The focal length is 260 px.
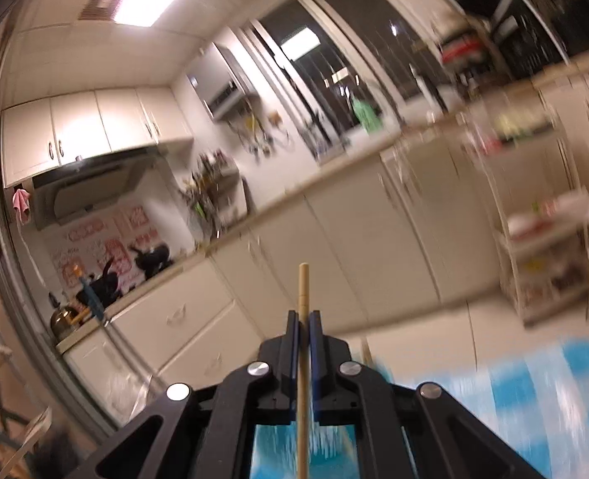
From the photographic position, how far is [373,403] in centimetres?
5.8

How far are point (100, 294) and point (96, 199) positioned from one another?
2.602 feet

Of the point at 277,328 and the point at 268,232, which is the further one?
the point at 277,328

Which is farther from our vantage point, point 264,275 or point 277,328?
point 277,328

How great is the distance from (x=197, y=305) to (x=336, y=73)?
5.502 ft

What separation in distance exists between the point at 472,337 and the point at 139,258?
178.0 cm

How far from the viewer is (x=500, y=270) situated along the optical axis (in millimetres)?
787

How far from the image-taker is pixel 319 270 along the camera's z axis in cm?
121.5

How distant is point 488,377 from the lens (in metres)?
0.229

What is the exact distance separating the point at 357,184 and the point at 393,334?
2.305 ft

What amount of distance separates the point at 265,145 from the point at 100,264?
55.56 inches

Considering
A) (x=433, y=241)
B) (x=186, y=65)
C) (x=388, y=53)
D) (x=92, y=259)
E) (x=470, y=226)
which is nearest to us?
(x=470, y=226)

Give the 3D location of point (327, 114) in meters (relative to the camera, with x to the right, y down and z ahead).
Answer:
(0.210, -0.837, 1.556)

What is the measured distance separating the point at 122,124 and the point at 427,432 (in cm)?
206.6

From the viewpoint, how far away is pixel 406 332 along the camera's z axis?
3.405ft

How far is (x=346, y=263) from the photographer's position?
3.730 ft

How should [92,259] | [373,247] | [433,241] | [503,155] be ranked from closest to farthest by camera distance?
[503,155] < [433,241] < [373,247] < [92,259]

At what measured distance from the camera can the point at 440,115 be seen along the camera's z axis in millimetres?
716

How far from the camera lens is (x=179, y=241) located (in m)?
1.990

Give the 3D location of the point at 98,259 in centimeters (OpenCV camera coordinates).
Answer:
(-134.4, 10.7, 137.7)

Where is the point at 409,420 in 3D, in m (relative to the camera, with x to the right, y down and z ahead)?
(0.034, 0.053, 0.056)

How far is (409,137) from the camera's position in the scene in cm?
78.1

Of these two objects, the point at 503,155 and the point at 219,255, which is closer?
the point at 503,155
